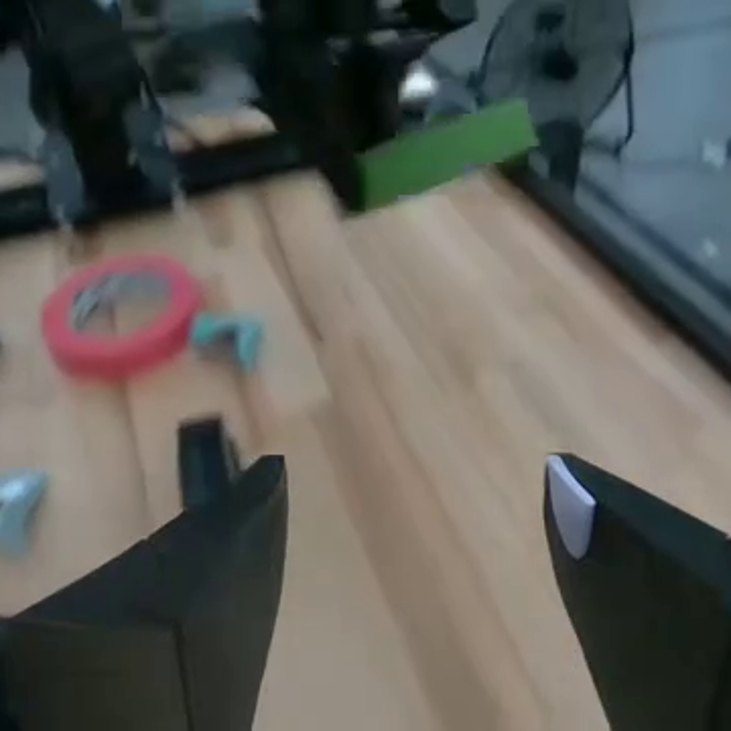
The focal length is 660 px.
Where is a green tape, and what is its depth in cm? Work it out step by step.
Position in the image: (431, 155)
Endpoints: (363, 181), (530, 122)
Span in pixels = sqrt((530 - 363)^2 + (181 - 122)^2) = 177 px
Real span ≈ 8.7 cm
Depth = focal length * real span / span in pixels = 660 * 8.7 / 177 = 32.4 cm
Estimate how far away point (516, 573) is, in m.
0.362
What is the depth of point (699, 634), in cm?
6.6
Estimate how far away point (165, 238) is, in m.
0.612
